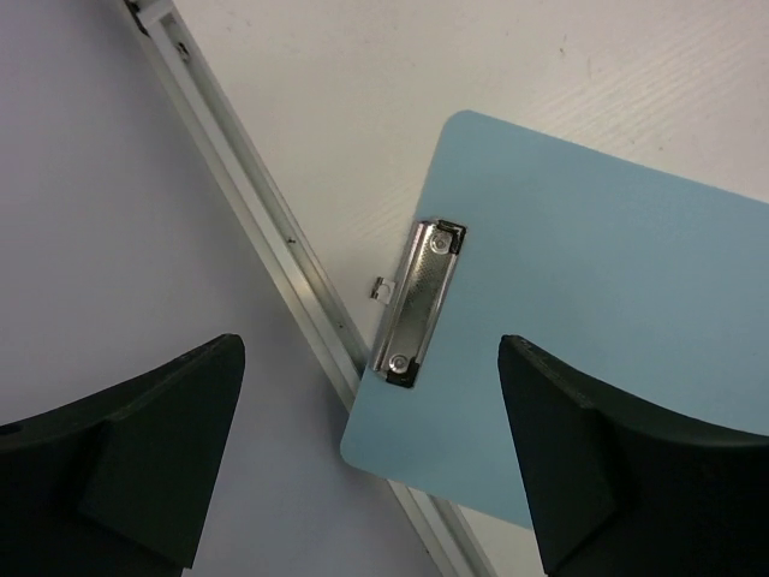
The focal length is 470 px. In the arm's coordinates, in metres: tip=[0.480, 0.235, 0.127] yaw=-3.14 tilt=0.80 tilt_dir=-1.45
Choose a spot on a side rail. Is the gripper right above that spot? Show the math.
Side rail: pixel (239, 204)
Where the gripper would land: (401, 307)
Gap right in the picture ~ -0.092 m
Gap up in the picture ~ 0.057 m
Picture right, in the arm's axes = (cos(yaw), sin(yaw)) = (cos(-3.14), sin(-3.14)) = (-1.000, -0.002)
Picture up, in the arm's axes = (-sin(yaw), cos(yaw)) = (0.002, -1.000)
Move = gap right * picture right + gap up * picture up = -0.092 * (-1.000, -0.002) + 0.057 * (0.002, -1.000) = (0.092, -0.057) m
New position = tip + move = (0.480, 0.235) + (0.092, -0.057) = (0.572, 0.178) m
Length of the move = sqrt(0.092**2 + (-0.057)**2) = 0.108 m
Lined up (within 0.02 m)? 0.108 >= 0.02, so no
